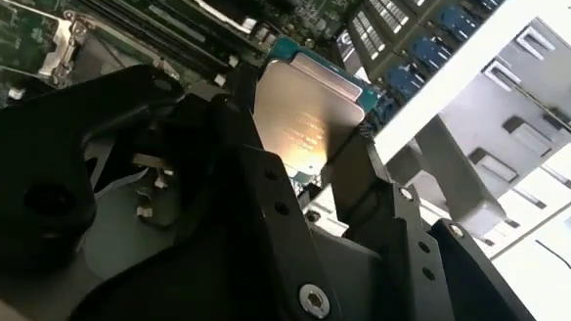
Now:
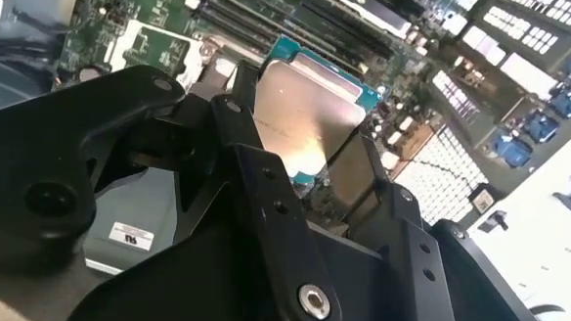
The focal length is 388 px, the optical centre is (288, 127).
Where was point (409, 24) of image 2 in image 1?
[254, 21]
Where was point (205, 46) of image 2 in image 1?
[77, 26]
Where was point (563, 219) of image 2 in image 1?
hidden
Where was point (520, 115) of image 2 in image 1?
hidden
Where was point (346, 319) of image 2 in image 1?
on the gripper
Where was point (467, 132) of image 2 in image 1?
hidden
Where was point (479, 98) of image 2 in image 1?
hidden
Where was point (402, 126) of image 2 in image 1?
hidden
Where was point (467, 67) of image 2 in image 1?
hidden
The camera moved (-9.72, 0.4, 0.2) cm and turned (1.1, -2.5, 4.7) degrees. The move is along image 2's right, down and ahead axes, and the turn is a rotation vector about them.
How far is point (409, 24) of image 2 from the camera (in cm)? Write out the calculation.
In image 1: (254, 21)
Lens distortion: small
Without the rotation = (254, 21) rotated by (-1.1, 2.5, -4.7) degrees = (263, 32)
Disparity in x = 263 - 409 = -146 px
Pixels from centre = 263 - 288 = -25 px
Depth = (focal length · move right - pixels from centre · move ahead) / disparity = (388 · (-9.72) - (-25) · 0.2) / (-146) = (-3771.36 - (-5)) / (-146) = -3766.36 / (-146) = 25.8 cm
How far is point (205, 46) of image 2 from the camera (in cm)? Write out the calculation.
In image 1: (77, 26)
Lens distortion: small
Without the rotation = (77, 26) rotated by (-1.1, 2.5, -4.7) degrees = (92, 53)
Disparity in x = 92 - 205 = -113 px
Pixels from centre = 92 - 288 = -196 px
Depth = (focal length · move right - pixels from centre · move ahead) / disparity = (388 · (-9.72) - (-196) · 0.2) / (-113) = (-3771.36 - (-39.2)) / (-113) = -3732.16 / (-113) = 33.0 cm
